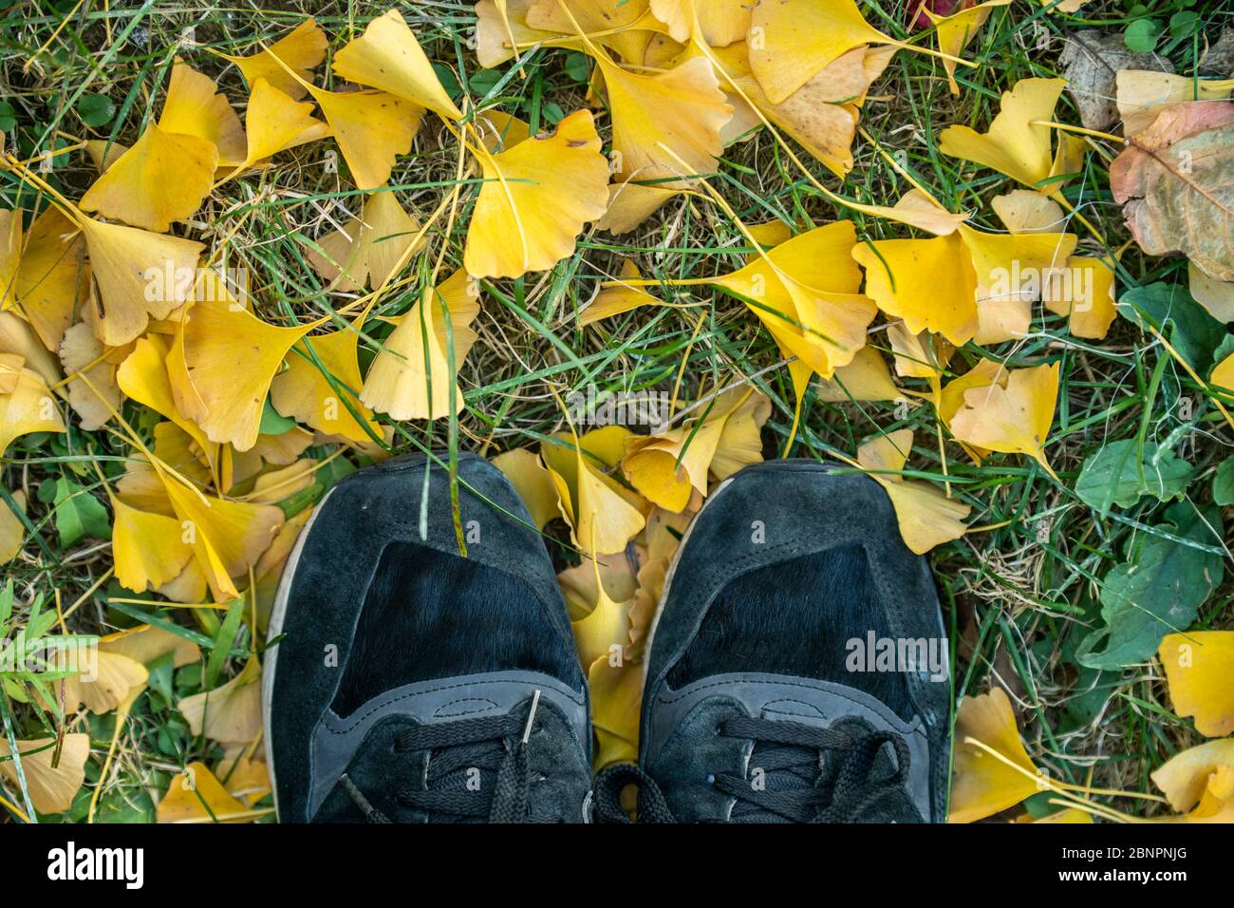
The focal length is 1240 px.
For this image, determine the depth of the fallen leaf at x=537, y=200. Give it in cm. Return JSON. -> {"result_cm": 39.9}
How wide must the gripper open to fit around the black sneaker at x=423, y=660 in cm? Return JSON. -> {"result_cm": 11.2}
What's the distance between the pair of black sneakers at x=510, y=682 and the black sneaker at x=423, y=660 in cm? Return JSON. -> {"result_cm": 3.2}
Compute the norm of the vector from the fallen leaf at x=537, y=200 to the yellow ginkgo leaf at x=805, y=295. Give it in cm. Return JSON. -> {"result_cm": 9.3}
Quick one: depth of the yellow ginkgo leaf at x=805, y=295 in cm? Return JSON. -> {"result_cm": 40.7}
